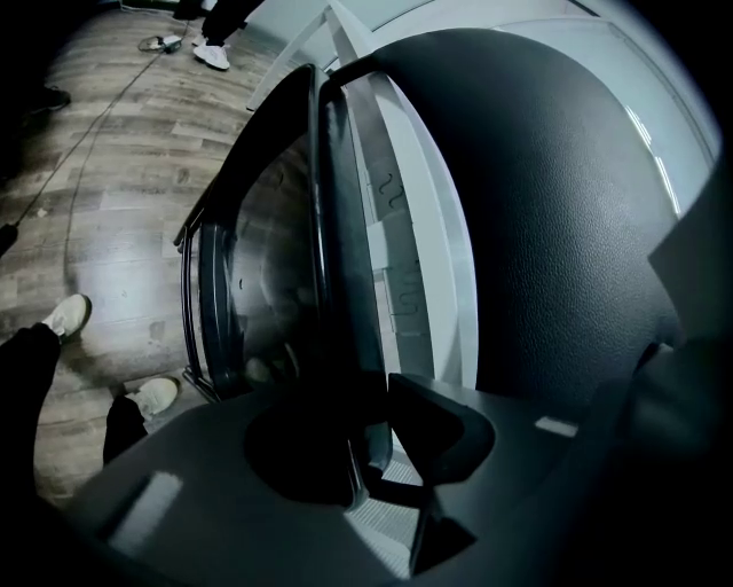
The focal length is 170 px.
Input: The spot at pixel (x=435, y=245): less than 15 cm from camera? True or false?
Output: true
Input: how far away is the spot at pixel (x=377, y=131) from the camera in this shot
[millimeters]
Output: ~144 mm
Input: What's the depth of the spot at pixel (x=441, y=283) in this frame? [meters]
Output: ~0.121 m
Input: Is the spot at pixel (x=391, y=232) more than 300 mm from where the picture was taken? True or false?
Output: false
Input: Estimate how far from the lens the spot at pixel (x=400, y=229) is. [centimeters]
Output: ~15.2 cm
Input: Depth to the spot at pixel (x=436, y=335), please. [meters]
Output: ~0.124 m
